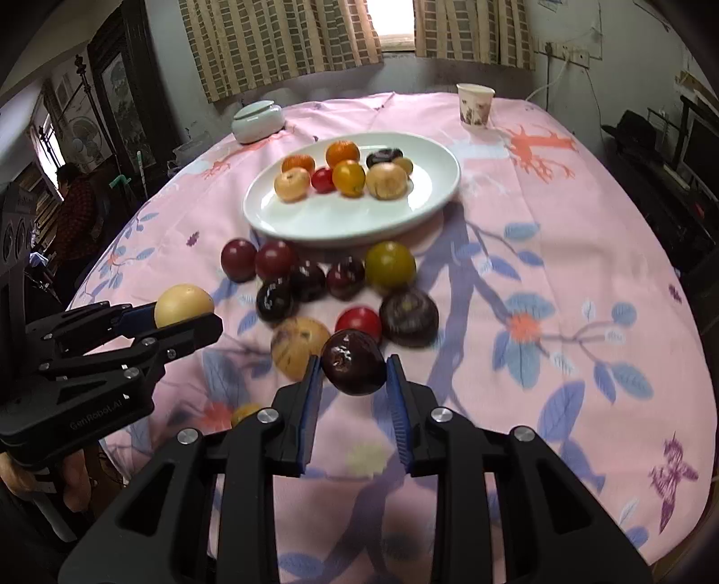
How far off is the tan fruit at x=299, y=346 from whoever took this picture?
16.5 centimeters
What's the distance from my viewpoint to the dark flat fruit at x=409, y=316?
18.0 centimeters
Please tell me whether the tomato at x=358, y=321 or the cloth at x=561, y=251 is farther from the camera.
the cloth
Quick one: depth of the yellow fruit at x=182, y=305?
13.5 centimeters
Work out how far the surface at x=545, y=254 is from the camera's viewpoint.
21.1 centimeters
